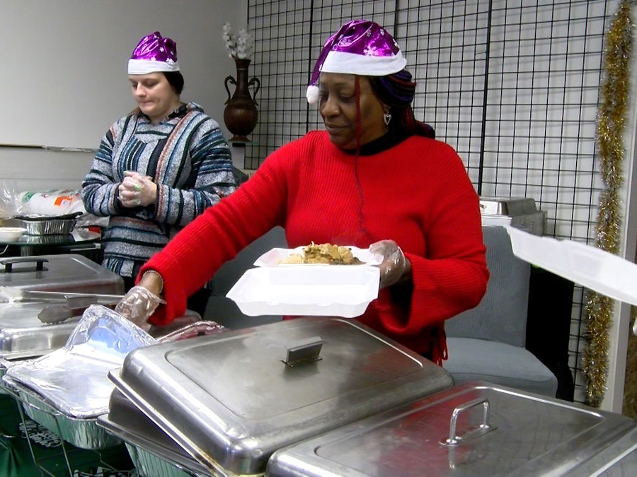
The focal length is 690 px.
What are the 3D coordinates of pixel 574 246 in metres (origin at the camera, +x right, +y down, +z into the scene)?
(0.24, 0.01, 0.67)

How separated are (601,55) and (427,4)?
2.94ft

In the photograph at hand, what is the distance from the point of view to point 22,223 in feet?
7.45

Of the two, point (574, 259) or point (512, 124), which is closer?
point (574, 259)

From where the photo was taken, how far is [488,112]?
3.14 metres

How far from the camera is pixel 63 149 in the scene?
3090 millimetres

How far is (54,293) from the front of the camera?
1.28 meters

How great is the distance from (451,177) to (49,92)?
2.50 m

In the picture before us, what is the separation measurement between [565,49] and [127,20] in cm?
207

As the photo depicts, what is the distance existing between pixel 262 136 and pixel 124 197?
2380 mm

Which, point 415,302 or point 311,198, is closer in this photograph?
point 415,302

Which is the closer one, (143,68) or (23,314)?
(23,314)

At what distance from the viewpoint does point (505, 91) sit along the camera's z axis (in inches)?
121

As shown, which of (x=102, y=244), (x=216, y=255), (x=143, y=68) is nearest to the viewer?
(x=216, y=255)

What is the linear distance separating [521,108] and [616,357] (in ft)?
3.65

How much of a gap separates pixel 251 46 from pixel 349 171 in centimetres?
260

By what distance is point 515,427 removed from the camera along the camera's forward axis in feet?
2.56

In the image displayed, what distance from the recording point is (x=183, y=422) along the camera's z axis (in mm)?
699

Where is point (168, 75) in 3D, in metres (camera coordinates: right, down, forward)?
(-0.43, -0.46, 1.92)

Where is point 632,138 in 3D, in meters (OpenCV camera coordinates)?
(1.22, -0.39, 2.74)

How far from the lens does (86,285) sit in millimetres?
1378

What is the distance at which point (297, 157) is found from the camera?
4.25ft

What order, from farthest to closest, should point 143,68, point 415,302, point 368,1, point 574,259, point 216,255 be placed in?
point 368,1, point 143,68, point 216,255, point 415,302, point 574,259
